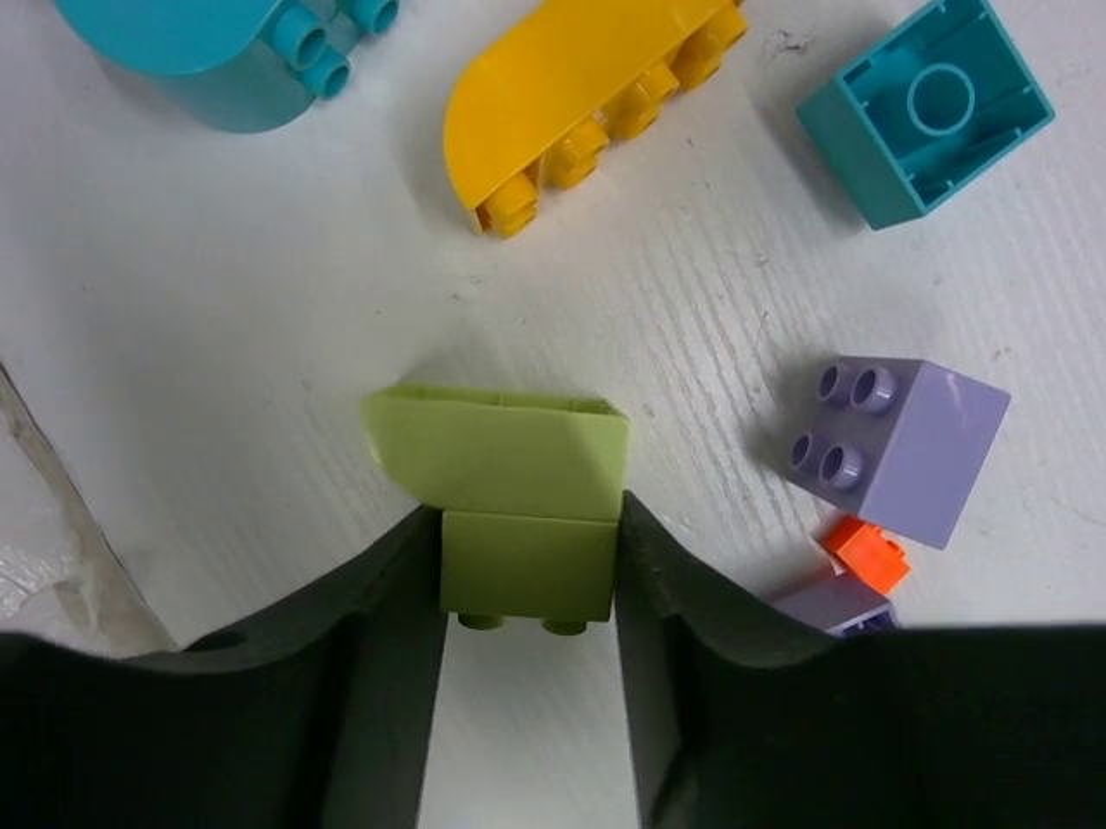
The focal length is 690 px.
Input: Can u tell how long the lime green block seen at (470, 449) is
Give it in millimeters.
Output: 45 millimeters
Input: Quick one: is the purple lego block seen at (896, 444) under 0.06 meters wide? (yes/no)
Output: yes
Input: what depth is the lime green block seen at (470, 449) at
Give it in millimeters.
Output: 121 millimeters
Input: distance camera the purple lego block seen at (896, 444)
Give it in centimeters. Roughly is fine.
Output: 12 centimeters
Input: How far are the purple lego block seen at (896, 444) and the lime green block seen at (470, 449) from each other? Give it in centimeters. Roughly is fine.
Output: 8 centimeters
